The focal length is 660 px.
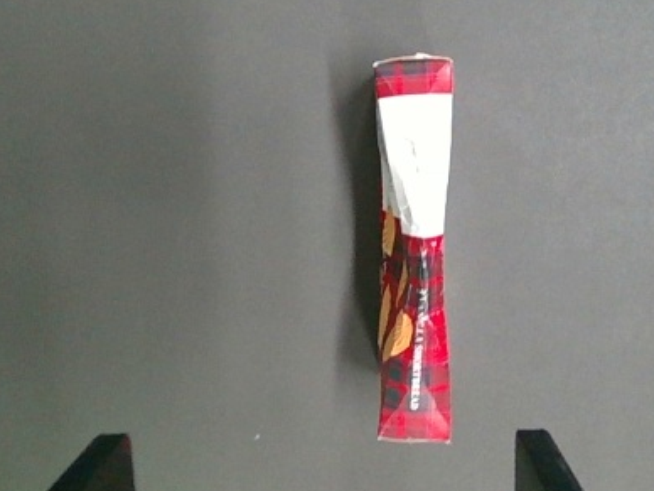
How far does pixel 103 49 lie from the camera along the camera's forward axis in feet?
1.493

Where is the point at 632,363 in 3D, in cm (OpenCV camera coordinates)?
(21.4, 8.2, 44.5)

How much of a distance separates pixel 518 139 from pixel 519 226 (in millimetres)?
59

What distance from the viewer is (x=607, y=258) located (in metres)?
0.434

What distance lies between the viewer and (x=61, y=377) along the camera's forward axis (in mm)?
504

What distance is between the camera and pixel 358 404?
47.7 centimetres

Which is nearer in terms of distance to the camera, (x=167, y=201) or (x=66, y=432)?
(x=167, y=201)

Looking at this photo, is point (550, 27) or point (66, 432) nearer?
point (550, 27)

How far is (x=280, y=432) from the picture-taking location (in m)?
0.489

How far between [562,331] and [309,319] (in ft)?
0.583

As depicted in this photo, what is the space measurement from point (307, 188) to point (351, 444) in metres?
0.191

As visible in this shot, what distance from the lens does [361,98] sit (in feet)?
1.435

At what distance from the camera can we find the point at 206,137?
456 mm

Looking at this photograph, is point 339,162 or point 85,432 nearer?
point 339,162

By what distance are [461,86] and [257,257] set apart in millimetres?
183

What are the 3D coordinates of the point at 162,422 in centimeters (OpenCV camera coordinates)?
(-12.2, 13.2, 50.0)

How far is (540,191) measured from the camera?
433 mm
